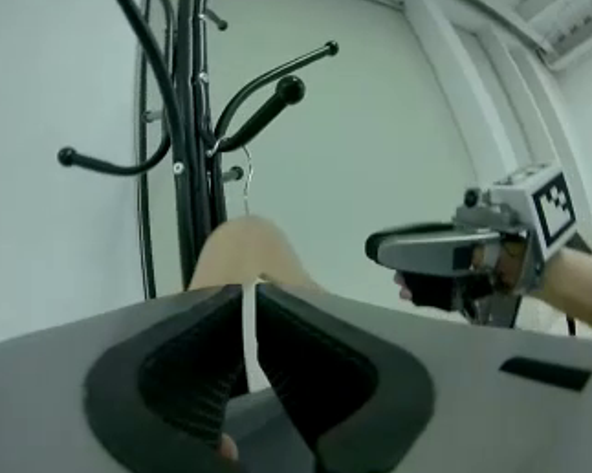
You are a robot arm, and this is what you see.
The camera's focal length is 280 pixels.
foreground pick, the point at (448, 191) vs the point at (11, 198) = the point at (11, 198)
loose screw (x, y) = not found
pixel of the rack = (187, 107)
